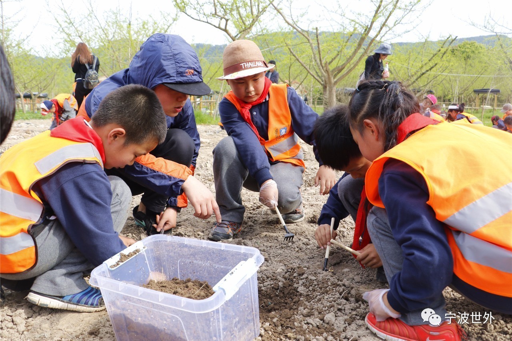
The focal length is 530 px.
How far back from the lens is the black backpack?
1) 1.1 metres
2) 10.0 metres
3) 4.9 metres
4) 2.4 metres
3
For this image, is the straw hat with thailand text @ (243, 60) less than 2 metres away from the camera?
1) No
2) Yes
1
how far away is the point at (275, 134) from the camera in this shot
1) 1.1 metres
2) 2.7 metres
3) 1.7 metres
2
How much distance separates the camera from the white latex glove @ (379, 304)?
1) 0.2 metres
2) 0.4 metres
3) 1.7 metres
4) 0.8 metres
3
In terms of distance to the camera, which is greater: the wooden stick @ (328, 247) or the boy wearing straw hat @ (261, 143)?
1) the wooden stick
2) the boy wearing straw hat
2
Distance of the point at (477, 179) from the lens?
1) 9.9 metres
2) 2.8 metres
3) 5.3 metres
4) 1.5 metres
4
